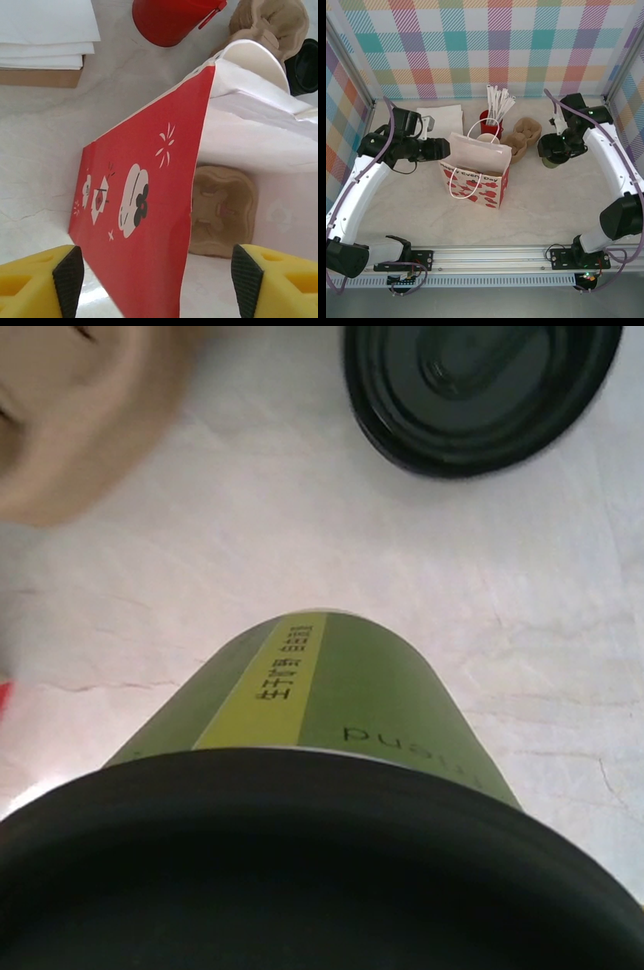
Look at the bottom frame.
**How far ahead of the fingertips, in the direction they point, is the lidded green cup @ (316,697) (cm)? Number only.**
0.9

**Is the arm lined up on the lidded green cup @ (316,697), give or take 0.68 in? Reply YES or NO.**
NO

